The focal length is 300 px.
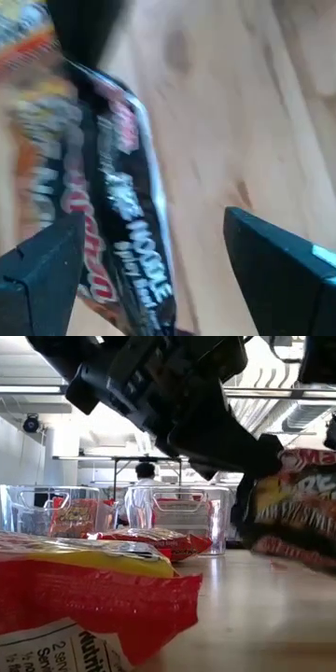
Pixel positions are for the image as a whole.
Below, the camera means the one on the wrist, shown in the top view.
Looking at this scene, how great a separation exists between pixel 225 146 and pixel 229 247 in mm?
102

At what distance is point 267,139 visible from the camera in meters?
0.192

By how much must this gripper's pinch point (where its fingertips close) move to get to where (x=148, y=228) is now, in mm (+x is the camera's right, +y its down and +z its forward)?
(-4, 5, 8)

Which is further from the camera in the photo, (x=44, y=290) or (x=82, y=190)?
(x=82, y=190)

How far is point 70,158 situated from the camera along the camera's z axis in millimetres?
123

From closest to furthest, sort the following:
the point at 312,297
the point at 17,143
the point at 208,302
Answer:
1. the point at 312,297
2. the point at 208,302
3. the point at 17,143

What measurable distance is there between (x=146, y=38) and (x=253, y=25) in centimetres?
7.1

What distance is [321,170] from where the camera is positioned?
0.184m

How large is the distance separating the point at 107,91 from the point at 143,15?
0.131 meters

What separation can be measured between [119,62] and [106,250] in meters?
0.149

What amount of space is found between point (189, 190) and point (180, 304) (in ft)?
0.226

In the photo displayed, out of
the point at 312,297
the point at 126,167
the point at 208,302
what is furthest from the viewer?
the point at 208,302

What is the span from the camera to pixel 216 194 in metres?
0.191

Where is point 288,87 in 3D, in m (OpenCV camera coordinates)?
(0.072, -0.049, 0.194)

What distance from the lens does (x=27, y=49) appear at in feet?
0.697

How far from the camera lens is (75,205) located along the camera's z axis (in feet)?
0.397

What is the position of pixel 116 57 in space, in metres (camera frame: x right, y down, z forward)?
(-0.038, -0.081, 0.218)

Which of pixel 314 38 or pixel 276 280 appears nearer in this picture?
pixel 276 280

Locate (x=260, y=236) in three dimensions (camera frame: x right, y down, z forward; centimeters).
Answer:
(2.4, 1.8, 8.3)

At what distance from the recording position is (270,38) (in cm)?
20.1

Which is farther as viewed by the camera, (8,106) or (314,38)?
(8,106)

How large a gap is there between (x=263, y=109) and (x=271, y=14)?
0.210 ft

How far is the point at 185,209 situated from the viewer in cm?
19.3

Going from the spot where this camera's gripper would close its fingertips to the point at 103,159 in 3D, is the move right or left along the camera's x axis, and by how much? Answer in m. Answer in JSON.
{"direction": "left", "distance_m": 0.021}

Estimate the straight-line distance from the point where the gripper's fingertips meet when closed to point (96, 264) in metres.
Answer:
0.033

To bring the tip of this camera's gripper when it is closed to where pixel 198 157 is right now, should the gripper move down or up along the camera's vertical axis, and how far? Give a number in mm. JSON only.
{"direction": "up", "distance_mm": 25}

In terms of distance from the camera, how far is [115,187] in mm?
113
